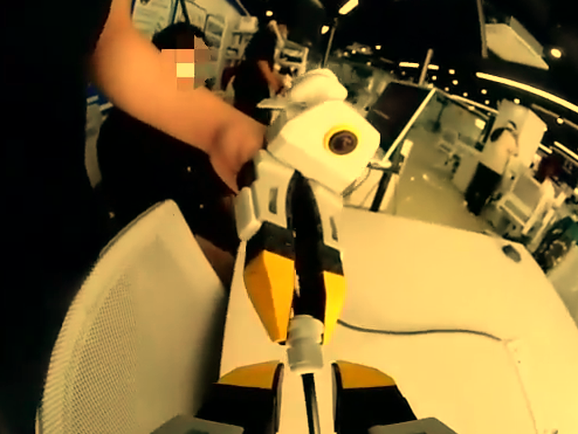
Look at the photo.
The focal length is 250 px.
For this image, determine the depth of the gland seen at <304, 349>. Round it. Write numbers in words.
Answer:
four inches
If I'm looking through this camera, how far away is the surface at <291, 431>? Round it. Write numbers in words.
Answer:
eight inches
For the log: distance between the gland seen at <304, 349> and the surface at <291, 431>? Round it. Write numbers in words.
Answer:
nine inches
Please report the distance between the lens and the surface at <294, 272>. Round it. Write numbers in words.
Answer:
five inches
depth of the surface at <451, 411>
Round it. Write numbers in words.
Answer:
nine inches
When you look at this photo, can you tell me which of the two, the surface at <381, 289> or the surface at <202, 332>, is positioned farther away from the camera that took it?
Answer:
the surface at <381, 289>
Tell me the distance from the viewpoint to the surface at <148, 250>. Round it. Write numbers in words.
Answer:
eleven inches
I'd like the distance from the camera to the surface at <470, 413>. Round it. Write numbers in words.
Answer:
nine inches
